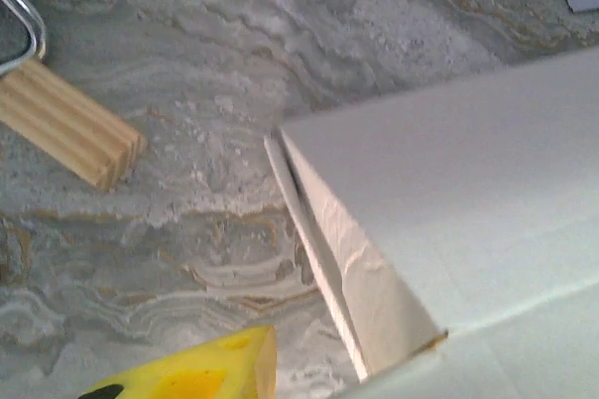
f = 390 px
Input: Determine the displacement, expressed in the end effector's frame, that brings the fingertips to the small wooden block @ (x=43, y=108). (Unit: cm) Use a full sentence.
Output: The TCP reaches the small wooden block @ (x=43, y=108) after a tool-frame translation of 12.1 centimetres to the left, 3.6 centimetres up and 9.4 centimetres forward.
